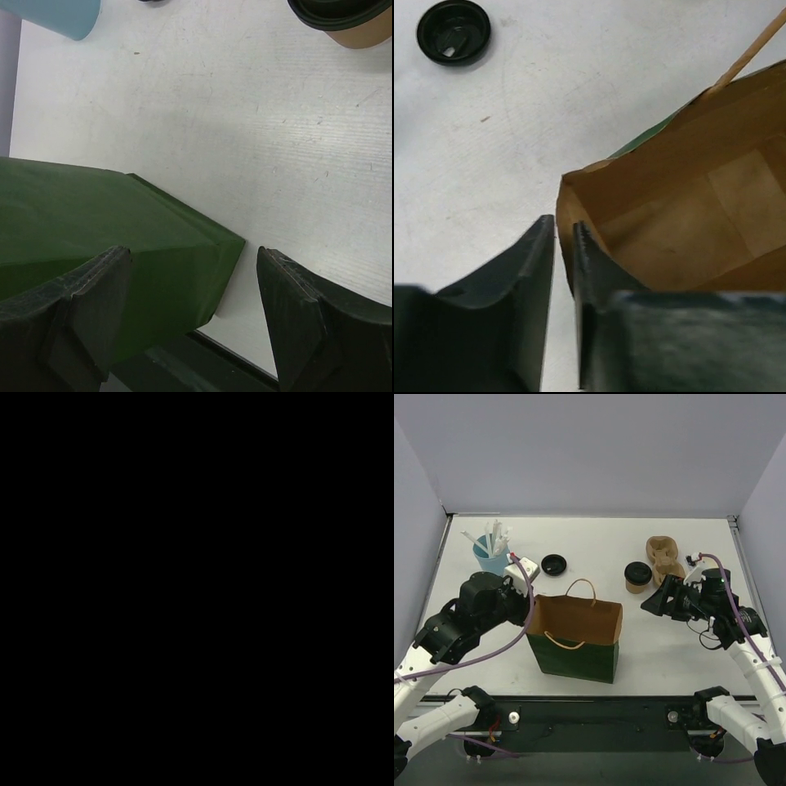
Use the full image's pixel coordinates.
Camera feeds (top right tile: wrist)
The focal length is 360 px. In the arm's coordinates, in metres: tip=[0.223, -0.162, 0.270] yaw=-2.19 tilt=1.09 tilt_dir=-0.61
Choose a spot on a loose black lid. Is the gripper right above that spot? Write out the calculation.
Loose black lid: at (453, 31)
Where the gripper would land: (576, 245)
Offset right in the picture ≈ -0.154 m
Offset up in the picture ≈ 0.260 m
Picture right, in the arm's axes = (cos(yaw), sin(yaw)) = (cos(-2.19), sin(-2.19)) = (-0.580, -0.814)
Picture up, in the arm's axes = (-sin(yaw), cos(yaw)) = (0.814, -0.580)
Move = offset right × picture right + offset up × picture up = -0.154 × (-0.580, -0.814) + 0.260 × (0.814, -0.580) = (0.301, -0.025) m
Target = tip + move = (0.223, -0.162) + (0.301, -0.025) = (0.524, -0.187) m
Distance to move = √(0.301² + (-0.025)²) = 0.302 m
Lined up (within 0.02 m)? 0.302 ≥ 0.02, so no
